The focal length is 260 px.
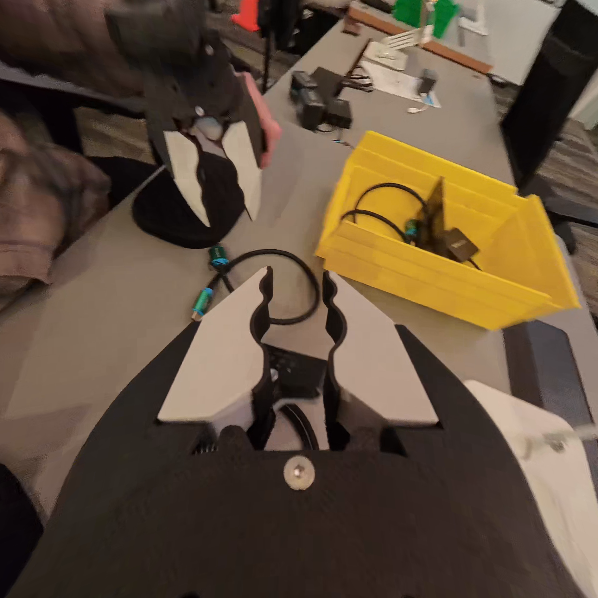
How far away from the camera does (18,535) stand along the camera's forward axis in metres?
0.18

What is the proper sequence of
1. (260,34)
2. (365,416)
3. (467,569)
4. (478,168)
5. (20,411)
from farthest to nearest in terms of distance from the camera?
(260,34) > (478,168) > (20,411) > (365,416) > (467,569)

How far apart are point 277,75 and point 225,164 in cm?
259.0

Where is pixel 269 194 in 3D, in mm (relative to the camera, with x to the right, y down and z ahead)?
(-49, -172, 418)

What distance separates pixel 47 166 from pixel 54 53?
0.12m

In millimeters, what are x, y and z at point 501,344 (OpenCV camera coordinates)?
(293, 65, 370)

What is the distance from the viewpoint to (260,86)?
6.172 feet

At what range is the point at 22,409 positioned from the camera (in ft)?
0.71

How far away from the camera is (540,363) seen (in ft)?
1.21

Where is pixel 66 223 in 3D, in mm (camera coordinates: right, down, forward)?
(-269, -88, 293)

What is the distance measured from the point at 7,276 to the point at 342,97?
0.92 m

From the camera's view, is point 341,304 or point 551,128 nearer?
point 341,304

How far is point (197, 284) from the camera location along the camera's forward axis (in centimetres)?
31.1

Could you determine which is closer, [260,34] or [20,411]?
[20,411]

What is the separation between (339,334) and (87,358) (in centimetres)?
26.9

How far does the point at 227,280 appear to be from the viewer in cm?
31.0

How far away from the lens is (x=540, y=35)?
319.8 cm

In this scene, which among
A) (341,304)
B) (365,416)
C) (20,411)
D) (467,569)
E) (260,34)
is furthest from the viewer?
(260,34)

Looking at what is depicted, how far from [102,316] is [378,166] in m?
0.43

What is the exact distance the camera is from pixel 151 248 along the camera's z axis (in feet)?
1.05

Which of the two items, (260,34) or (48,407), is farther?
(260,34)

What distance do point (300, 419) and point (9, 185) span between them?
356 mm

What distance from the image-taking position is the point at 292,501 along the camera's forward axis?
0.05 meters
